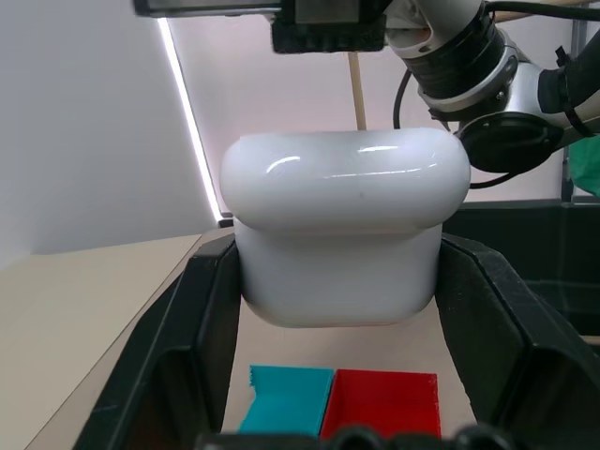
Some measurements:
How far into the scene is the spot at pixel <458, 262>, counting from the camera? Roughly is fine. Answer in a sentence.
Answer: The spot at pixel <458, 262> sits about 8 cm away.
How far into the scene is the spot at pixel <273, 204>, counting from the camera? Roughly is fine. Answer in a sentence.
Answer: The spot at pixel <273, 204> sits about 7 cm away.
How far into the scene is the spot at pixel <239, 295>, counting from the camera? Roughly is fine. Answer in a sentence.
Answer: The spot at pixel <239, 295> sits about 9 cm away.
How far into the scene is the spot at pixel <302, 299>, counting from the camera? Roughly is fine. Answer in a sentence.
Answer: The spot at pixel <302, 299> sits about 9 cm away.
